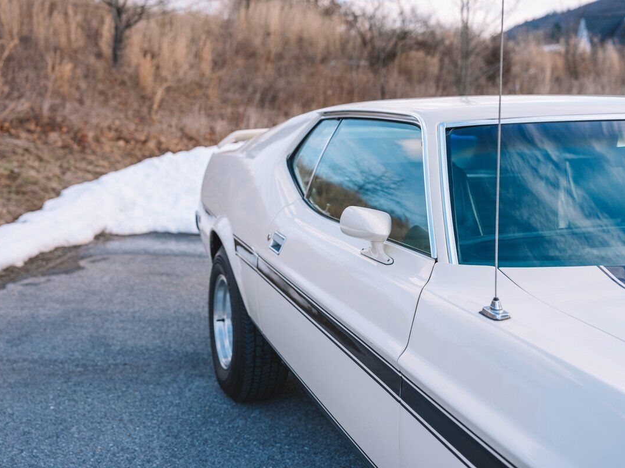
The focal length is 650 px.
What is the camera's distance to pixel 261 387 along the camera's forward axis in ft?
10.6

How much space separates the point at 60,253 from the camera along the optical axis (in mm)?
6134

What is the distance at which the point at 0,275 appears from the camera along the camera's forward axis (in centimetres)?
536

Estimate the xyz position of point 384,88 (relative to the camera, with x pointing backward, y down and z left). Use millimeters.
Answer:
(-14752, -3296, -1623)

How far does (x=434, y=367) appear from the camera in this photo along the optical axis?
158cm

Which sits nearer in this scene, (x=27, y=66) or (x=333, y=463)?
(x=333, y=463)

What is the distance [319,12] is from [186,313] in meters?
15.7

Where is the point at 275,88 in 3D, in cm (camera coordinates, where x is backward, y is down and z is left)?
(-1472, -329, 85)

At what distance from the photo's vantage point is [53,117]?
10.7 metres

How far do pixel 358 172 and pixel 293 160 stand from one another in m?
0.61

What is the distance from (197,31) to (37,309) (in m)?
12.7

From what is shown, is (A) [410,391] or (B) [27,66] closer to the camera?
(A) [410,391]

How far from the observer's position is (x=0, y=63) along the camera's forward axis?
1132 cm

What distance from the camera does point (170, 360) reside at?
385cm

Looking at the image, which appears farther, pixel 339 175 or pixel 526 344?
pixel 339 175

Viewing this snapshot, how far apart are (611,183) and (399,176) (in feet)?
2.24

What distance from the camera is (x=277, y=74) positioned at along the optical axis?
1557 cm

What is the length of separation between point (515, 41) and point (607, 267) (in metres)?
16.7

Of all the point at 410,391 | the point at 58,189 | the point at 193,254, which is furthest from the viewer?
the point at 58,189

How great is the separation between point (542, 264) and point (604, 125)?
0.73 meters

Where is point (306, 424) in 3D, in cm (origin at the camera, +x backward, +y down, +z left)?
(-313, 92, 3)

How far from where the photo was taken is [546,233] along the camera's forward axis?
191cm

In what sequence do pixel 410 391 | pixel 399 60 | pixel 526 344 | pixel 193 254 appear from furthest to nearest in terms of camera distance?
pixel 399 60
pixel 193 254
pixel 410 391
pixel 526 344
